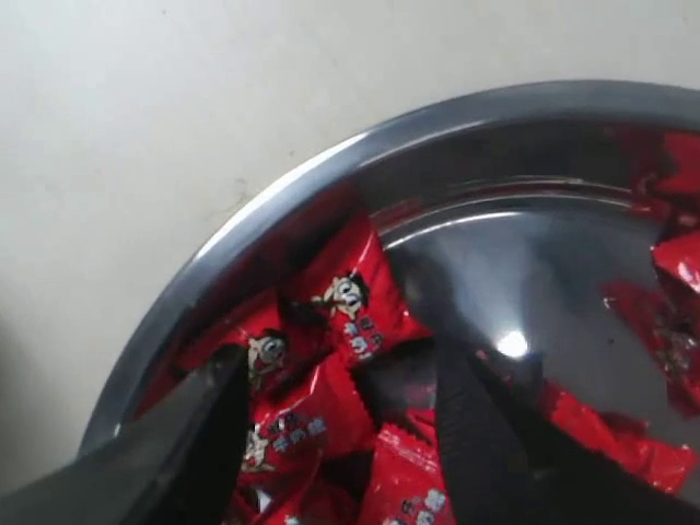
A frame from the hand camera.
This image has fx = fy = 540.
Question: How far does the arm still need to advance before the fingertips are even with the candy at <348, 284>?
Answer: 0.026 m

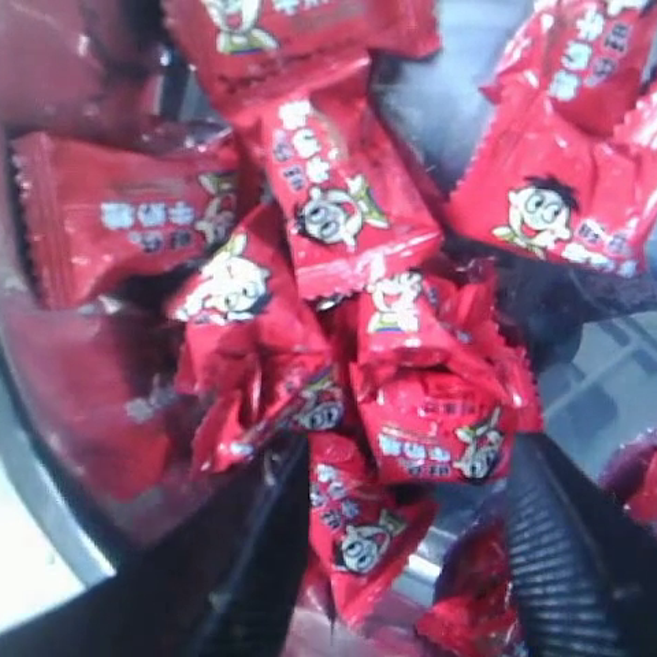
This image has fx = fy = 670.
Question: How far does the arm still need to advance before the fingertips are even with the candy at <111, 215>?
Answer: 0.007 m

